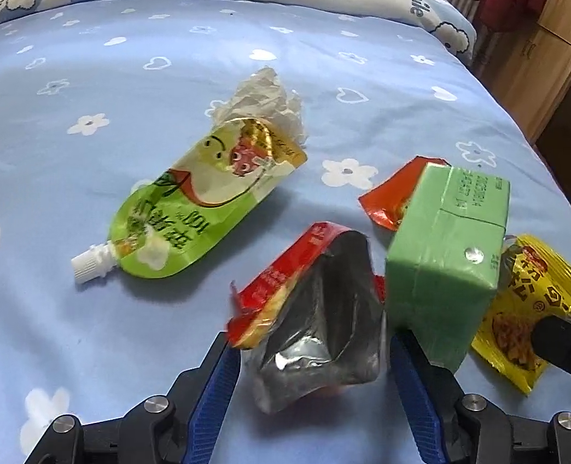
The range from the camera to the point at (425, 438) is 71 mm.
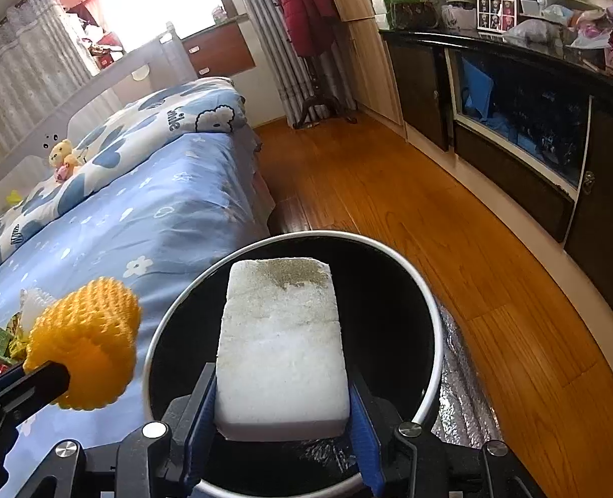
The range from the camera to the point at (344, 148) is 1680 mm.
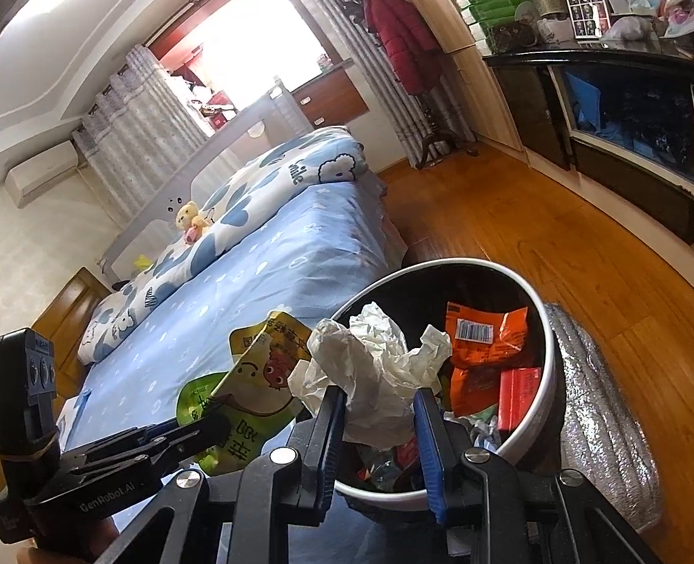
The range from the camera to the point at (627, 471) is 258 mm.
